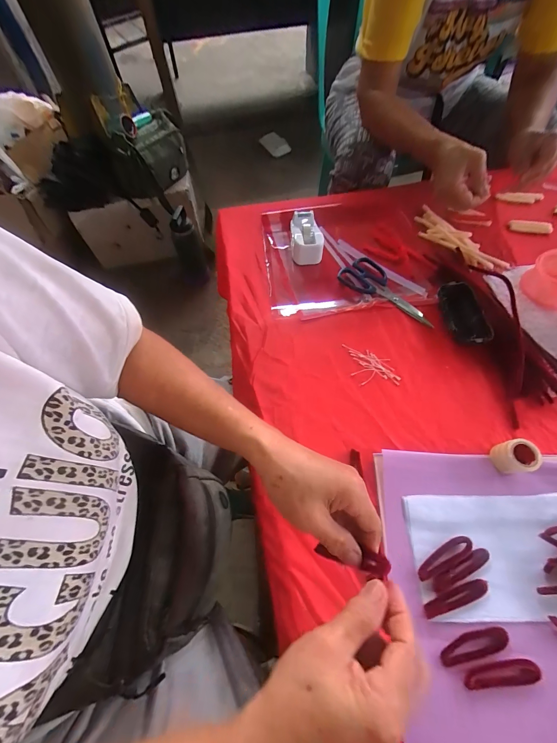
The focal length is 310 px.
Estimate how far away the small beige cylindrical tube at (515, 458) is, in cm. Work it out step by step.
Edges: (489, 459), (541, 453)
Real span across the view ≈ 6.3 cm
Span in pixels = sqrt((541 - 489)^2 + (459 - 453)^2) = 52 px
Distance from the camera = focal length * real span / span in pixels = 310 * 6.3 / 52 = 37.6 cm
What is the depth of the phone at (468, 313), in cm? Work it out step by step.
Edges: (446, 283), (478, 344)
Real span across the view ≈ 10.7 cm
Span in pixels = sqrt((478 - 446)^2 + (344 - 283)^2) = 69 px
Distance from the camera = focal length * real span / span in pixels = 310 * 10.7 / 69 = 48.1 cm
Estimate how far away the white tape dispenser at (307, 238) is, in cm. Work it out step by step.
Edges: (306, 210), (306, 266)
Real span across the view ≈ 10.4 cm
Span in pixels = 266 - 210 = 56 px
Distance from the camera = focal length * real span / span in pixels = 310 * 10.4 / 56 = 57.6 cm
